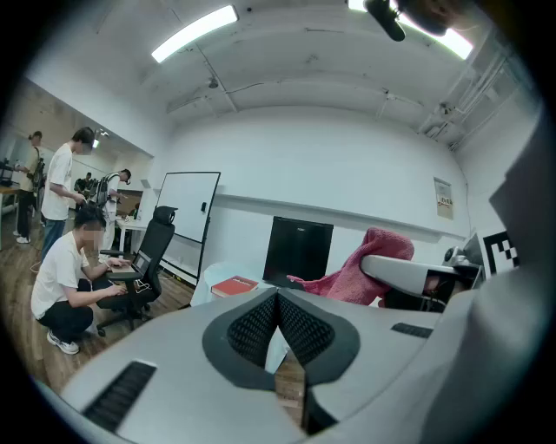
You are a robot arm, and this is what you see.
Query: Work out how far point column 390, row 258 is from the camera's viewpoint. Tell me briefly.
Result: Looks like 0.11 m.
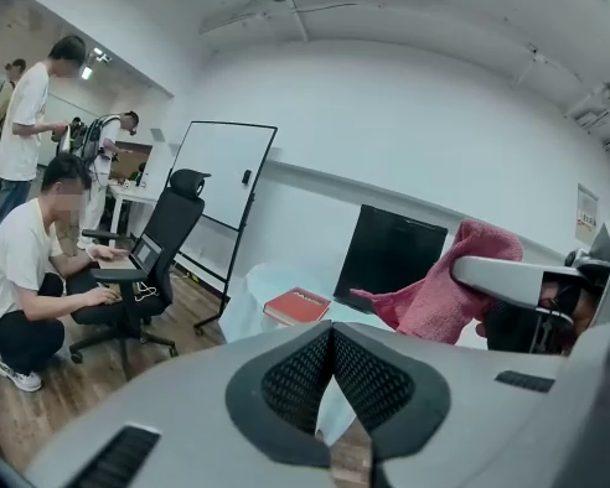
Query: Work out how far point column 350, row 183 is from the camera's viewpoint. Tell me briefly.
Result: Looks like 1.47 m.
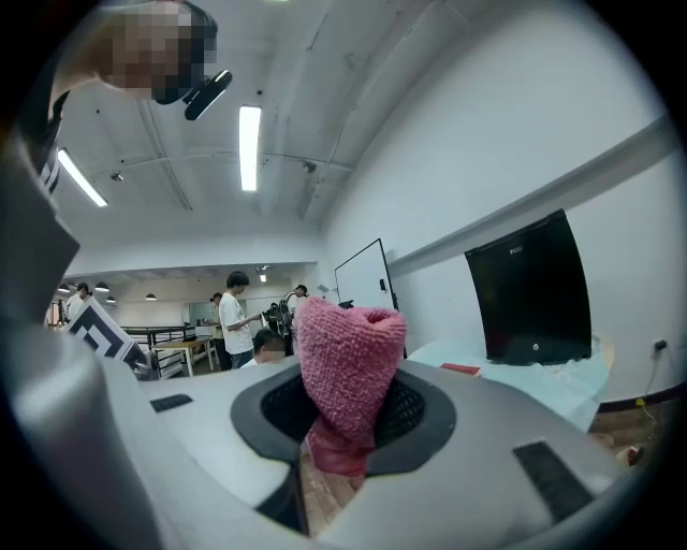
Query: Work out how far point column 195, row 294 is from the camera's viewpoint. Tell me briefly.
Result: Looks like 4.28 m.
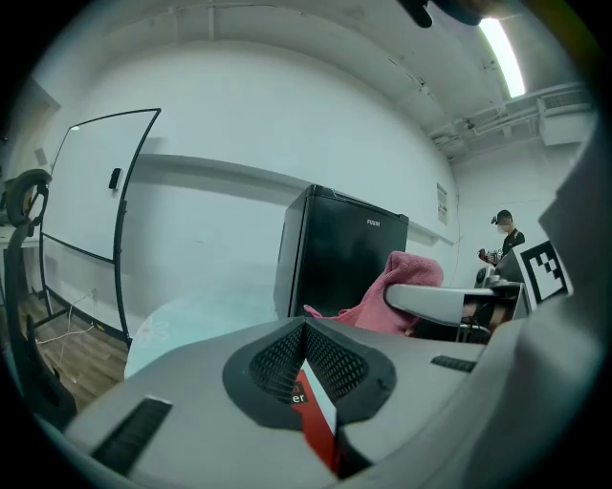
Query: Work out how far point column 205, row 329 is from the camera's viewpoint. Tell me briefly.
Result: Looks like 0.37 m.
